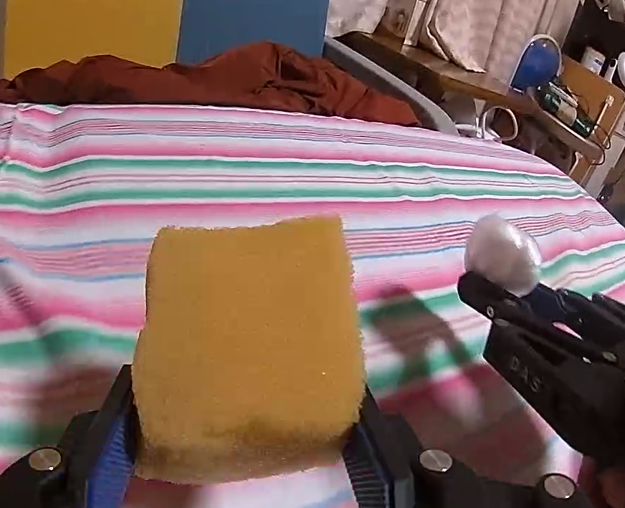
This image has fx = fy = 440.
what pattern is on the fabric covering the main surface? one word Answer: Striped
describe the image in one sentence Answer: A black gripper holds a tan sponge-like block over a striped cloth, with another black gripper holding a small whitish object at the right and a bunched red-brown cloth behind.
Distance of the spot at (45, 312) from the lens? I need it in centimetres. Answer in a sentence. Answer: I'd say 18.4 centimeters.
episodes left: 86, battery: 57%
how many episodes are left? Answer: There are 86 episodes left.
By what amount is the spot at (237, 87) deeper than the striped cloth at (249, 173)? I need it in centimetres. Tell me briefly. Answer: Approximately 20.4 centimeters.
